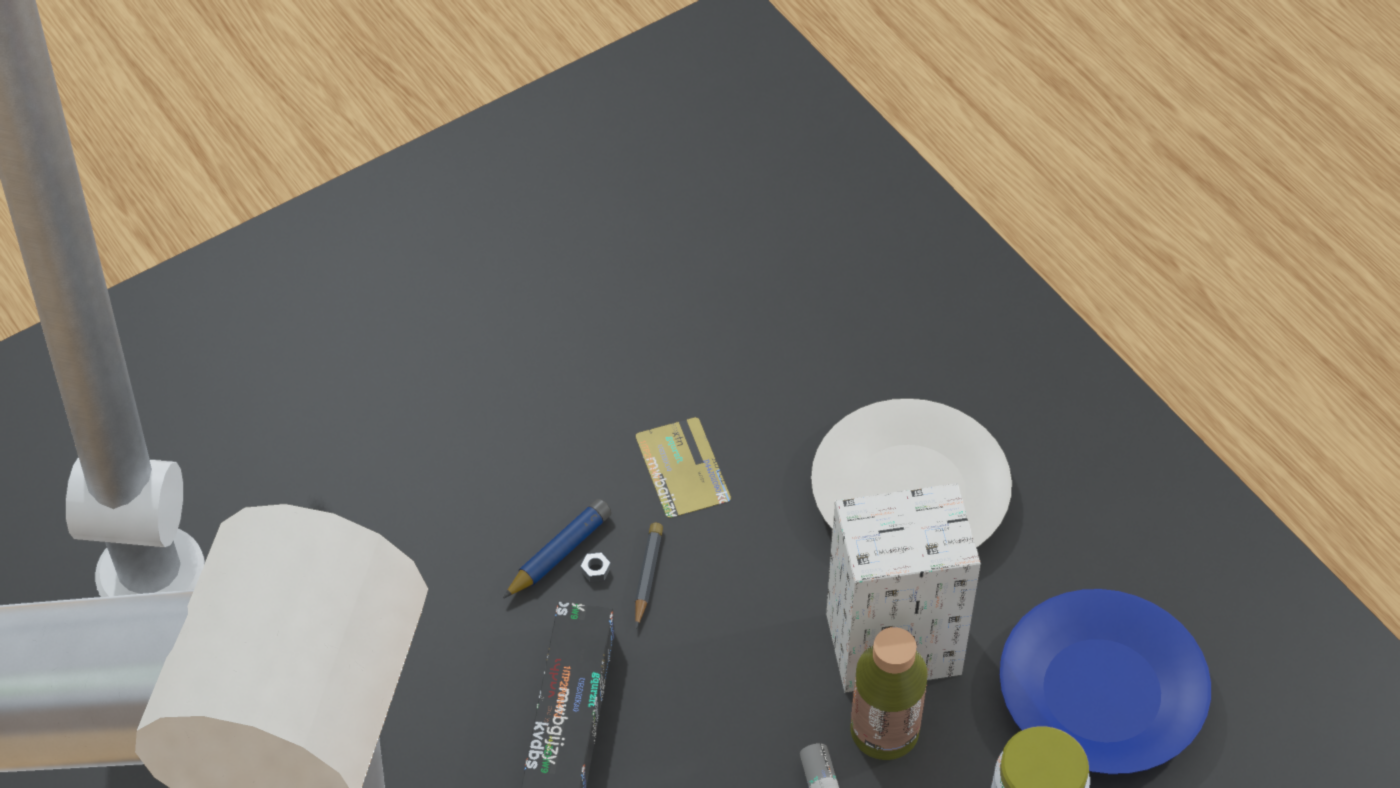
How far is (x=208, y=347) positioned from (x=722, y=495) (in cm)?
45.4

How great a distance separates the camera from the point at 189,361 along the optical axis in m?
2.014

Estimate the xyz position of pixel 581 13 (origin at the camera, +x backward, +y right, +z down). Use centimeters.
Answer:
(-344.9, -16.9, -54.2)

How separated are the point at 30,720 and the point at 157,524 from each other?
0.610 metres

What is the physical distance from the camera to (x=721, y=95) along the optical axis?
7.186ft

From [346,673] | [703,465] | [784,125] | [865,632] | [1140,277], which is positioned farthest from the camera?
[1140,277]

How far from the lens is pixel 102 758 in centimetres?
115.5

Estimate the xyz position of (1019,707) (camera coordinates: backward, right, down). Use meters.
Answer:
(-1.800, 0.237, 0.233)

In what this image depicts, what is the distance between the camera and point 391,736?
1807 mm

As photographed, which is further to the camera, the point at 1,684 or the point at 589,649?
the point at 589,649

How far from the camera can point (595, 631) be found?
1818mm

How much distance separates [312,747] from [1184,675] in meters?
0.917

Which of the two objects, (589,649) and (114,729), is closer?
(114,729)

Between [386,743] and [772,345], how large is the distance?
18.66 inches

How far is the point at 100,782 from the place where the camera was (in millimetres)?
1785

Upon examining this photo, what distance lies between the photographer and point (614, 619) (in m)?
1.866

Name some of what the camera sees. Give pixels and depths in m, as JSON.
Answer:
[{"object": "plate", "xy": [913, 459], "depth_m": 1.949}, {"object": "marker", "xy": [560, 546], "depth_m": 1.887}]

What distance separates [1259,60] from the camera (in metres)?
3.390
